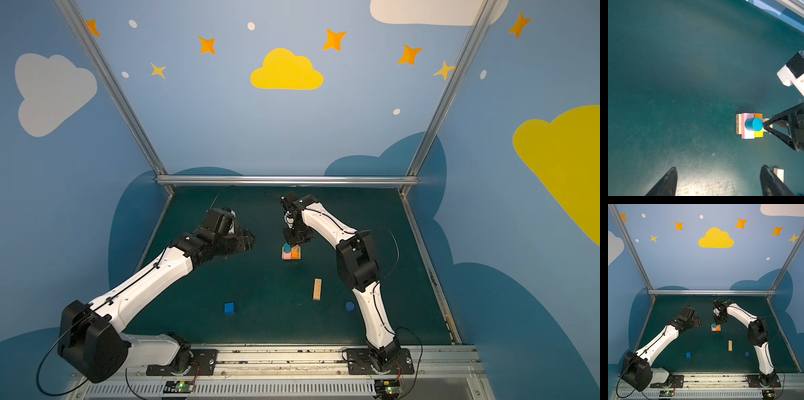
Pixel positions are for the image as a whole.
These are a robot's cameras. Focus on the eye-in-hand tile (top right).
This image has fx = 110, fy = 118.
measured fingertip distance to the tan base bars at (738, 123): 20.0 centimetres
